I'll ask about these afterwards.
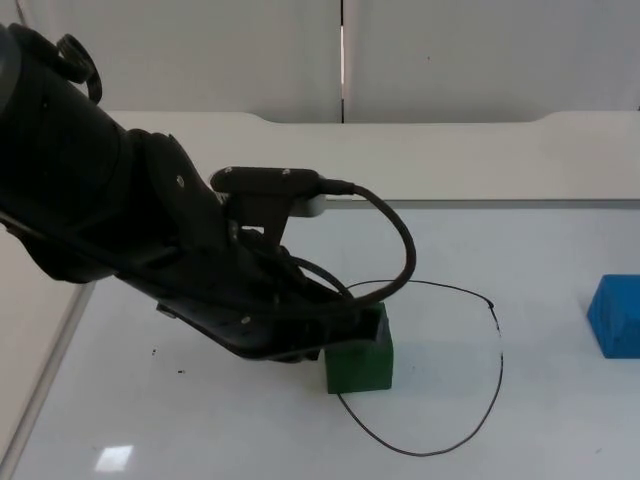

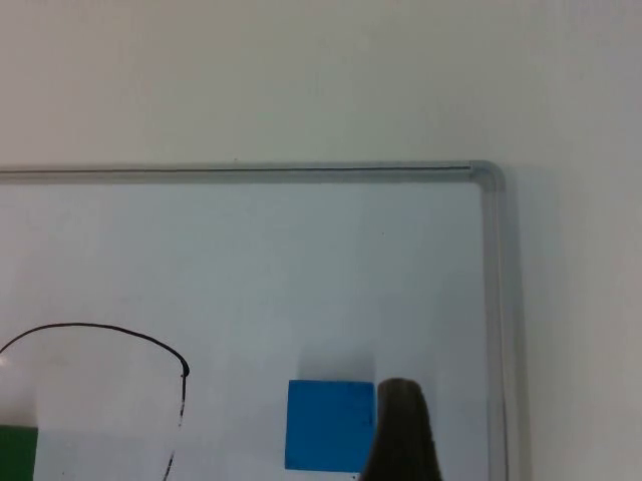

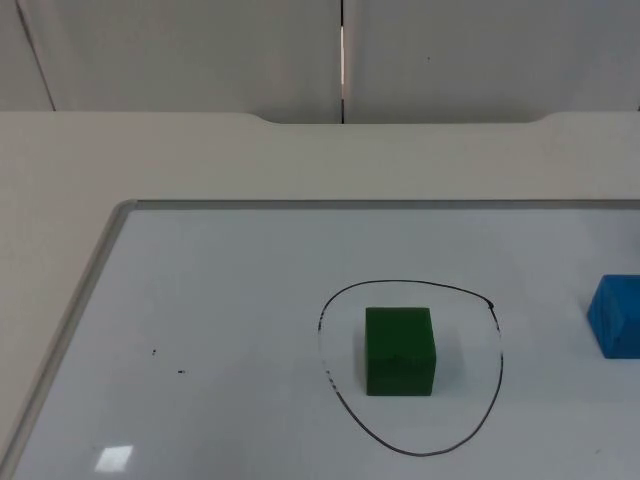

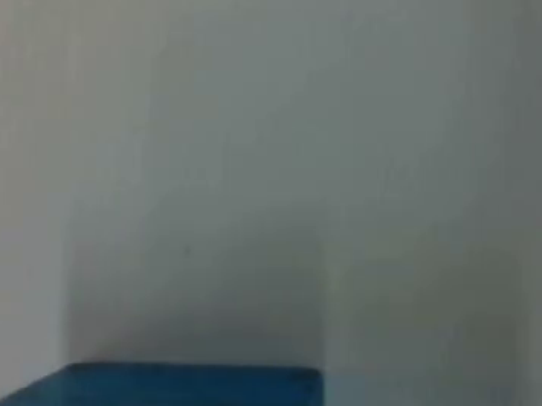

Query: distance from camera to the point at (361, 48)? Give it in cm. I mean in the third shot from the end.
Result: 50 centimetres.
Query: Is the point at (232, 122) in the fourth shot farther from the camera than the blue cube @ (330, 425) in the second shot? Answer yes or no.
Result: No.
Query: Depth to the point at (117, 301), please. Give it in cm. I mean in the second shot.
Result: 45 centimetres.
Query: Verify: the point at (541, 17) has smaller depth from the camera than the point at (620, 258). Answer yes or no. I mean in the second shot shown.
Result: No.
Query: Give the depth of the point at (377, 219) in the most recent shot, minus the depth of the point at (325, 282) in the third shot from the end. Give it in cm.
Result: -25 centimetres.
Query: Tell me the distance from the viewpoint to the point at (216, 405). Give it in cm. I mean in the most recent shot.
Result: 14 centimetres.
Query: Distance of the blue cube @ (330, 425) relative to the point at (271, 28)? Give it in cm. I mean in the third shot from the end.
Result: 34 centimetres.
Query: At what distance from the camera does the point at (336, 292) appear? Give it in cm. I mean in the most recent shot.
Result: 18 centimetres.
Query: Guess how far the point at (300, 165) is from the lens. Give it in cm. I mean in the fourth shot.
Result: 18 centimetres.
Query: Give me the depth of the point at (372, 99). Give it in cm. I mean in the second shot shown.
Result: 48 centimetres.
